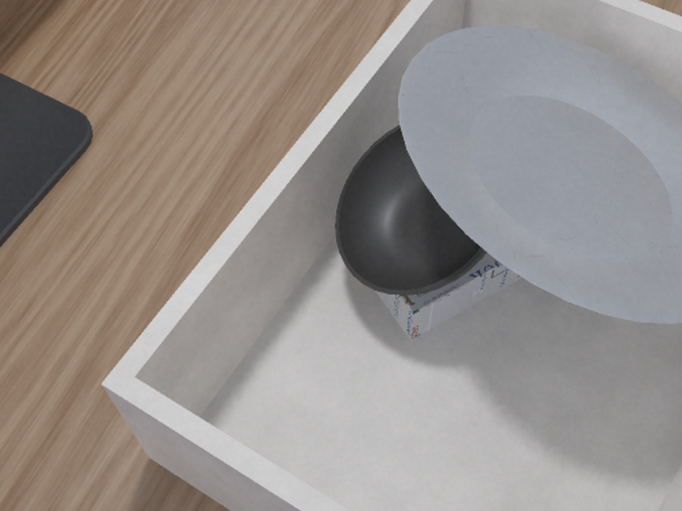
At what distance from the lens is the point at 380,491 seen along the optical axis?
550 millimetres

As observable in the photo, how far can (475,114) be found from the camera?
1.790ft

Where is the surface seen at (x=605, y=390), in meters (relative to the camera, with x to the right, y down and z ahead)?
(0.172, 0.088, 0.582)

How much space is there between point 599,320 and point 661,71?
6.81 inches

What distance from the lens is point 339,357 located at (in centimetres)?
59.8

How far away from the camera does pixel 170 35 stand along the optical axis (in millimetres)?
761

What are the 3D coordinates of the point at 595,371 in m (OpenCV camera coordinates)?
(0.167, 0.077, 0.589)

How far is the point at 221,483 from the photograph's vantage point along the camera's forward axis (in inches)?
19.37

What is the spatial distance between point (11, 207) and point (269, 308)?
218mm

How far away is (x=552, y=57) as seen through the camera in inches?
23.43

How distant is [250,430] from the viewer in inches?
22.52

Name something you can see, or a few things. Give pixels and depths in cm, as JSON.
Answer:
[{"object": "plate", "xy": [580, 174], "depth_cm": 54.3}]

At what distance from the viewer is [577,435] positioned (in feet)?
1.859
